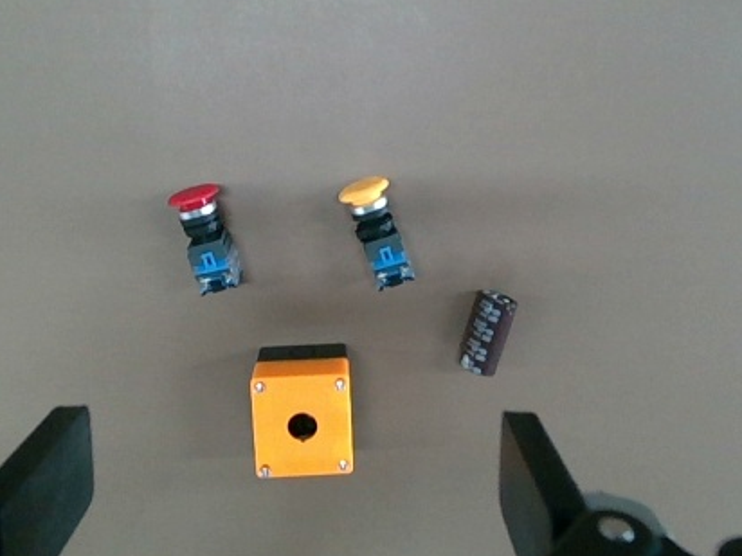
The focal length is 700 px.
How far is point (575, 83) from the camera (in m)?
0.543
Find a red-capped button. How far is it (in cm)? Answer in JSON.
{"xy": [193, 198], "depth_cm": 51.2}
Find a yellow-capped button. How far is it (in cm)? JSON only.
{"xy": [357, 195], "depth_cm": 51.5}
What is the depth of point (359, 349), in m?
0.568
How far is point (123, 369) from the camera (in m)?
0.565
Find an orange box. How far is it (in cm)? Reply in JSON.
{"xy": [301, 384], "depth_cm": 50.6}
